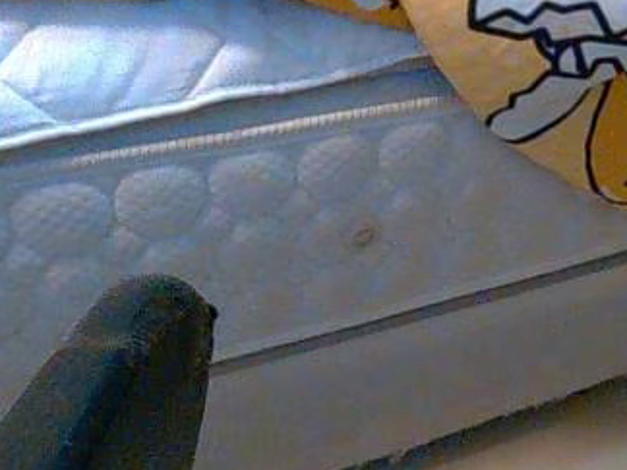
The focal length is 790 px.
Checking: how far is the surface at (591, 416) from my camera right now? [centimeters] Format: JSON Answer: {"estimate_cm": 89.1}
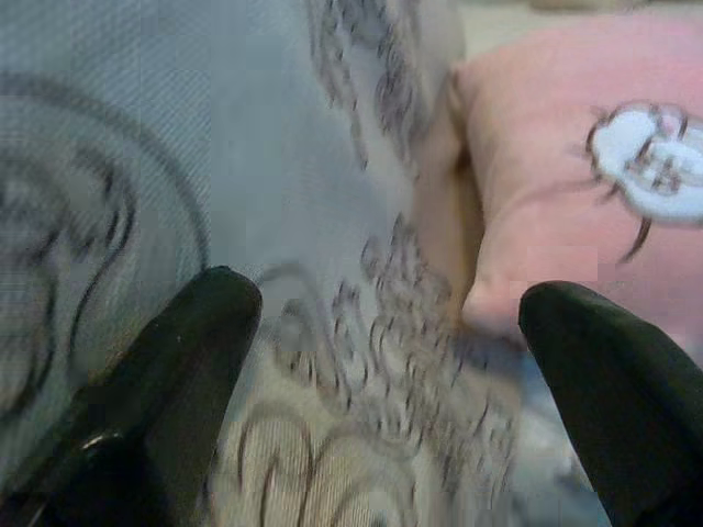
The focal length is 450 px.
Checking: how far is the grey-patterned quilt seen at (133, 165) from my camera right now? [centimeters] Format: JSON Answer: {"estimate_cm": 8.3}
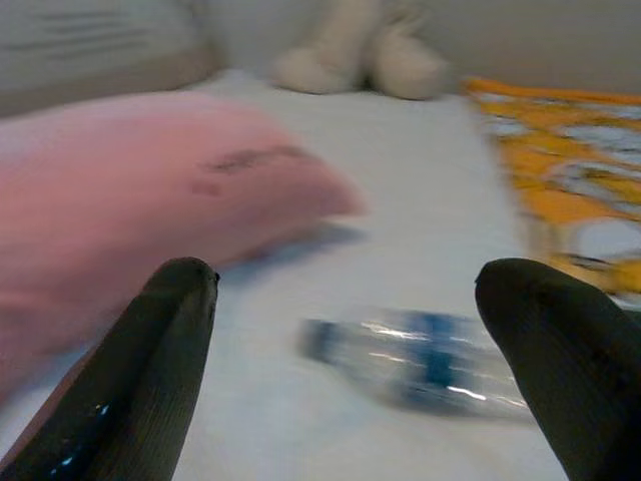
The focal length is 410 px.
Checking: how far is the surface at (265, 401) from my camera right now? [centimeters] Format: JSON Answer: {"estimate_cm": 26.9}
